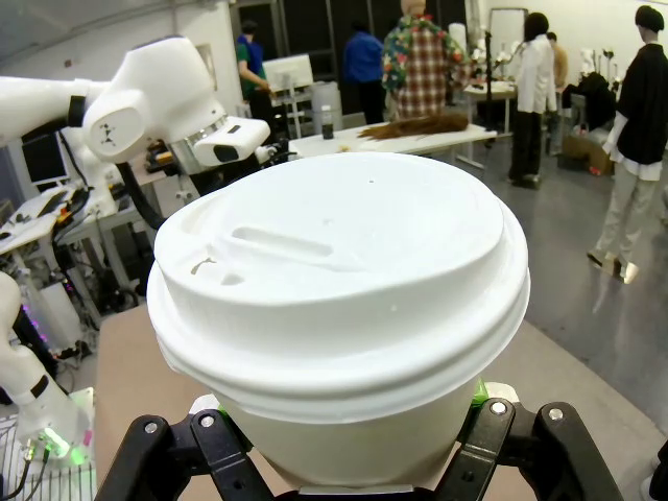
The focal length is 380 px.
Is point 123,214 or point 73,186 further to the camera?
point 73,186

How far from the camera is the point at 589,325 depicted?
1.760 meters

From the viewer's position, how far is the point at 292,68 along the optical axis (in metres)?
4.580

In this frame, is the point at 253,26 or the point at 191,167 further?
the point at 253,26

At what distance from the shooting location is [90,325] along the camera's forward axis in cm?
222.0

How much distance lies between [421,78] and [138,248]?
2244mm

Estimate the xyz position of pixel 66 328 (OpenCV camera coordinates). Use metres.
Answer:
(-1.775, 0.460, 2.061)

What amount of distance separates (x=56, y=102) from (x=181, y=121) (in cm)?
18.6

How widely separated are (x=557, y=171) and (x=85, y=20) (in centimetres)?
686.0

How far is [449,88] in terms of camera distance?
7.523 ft

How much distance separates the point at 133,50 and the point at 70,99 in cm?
11.3

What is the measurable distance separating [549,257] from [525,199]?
3.341 feet

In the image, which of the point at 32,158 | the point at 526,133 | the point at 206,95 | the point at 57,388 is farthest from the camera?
the point at 526,133

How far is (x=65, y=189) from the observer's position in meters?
2.339

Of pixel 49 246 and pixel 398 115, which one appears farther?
pixel 398 115

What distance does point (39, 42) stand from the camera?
12.304 feet

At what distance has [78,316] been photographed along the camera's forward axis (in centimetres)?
216.6

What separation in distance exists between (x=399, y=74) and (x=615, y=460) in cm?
240.7

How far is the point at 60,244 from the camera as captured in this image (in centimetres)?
175.4

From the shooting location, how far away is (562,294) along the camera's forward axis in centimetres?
201.2

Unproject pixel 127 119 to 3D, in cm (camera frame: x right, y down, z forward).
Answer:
(-22.2, -15.1, 35.1)

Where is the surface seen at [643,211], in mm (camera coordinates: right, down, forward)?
(1903, -292, 1771)

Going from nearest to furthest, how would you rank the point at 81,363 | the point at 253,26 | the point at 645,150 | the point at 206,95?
the point at 206,95, the point at 645,150, the point at 81,363, the point at 253,26
